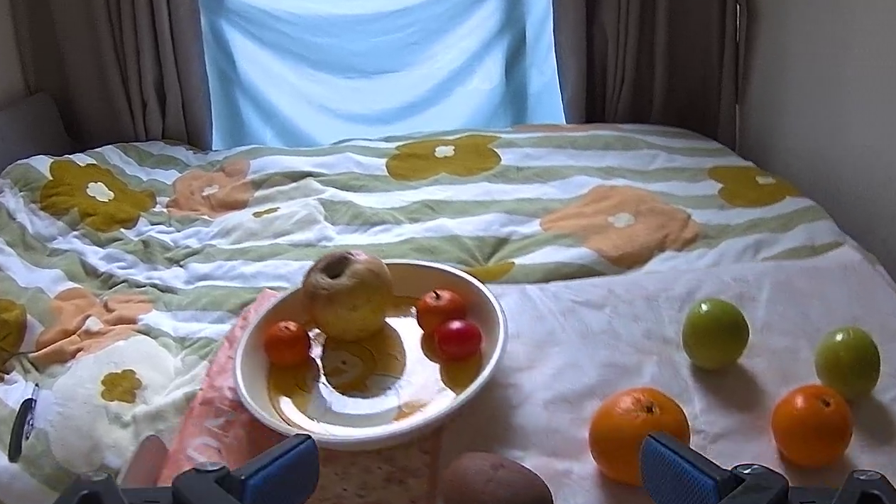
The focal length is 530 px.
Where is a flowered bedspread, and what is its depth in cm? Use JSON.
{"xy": [105, 270], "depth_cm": 89.1}
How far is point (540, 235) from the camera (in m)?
0.92
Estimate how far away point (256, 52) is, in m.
1.41
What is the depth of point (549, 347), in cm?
40.4
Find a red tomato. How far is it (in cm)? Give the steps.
Position in the image: (460, 336)
Opposite edges: (436, 344), (481, 333)
Apparent size = sqrt((481 - 436)^2 + (344 - 333)^2) = 46 px
Physical size ≈ 3.4 cm
Distance from the camera = focal length * physical size / apparent size = 530 * 3.4 / 46 = 39.2 cm
